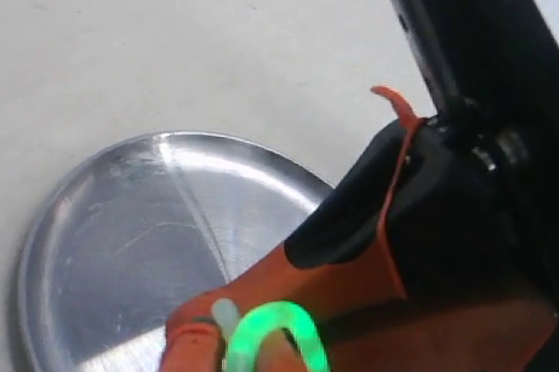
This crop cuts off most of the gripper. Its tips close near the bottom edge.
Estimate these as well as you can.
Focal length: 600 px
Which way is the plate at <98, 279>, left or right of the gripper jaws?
left

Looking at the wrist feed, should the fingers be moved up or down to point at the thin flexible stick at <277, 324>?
up

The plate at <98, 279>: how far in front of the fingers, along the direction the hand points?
22.6 cm

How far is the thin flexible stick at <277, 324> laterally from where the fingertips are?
right 0.7 cm

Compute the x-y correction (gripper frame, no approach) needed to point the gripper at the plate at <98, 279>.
left 7.9 cm; down 10.4 cm

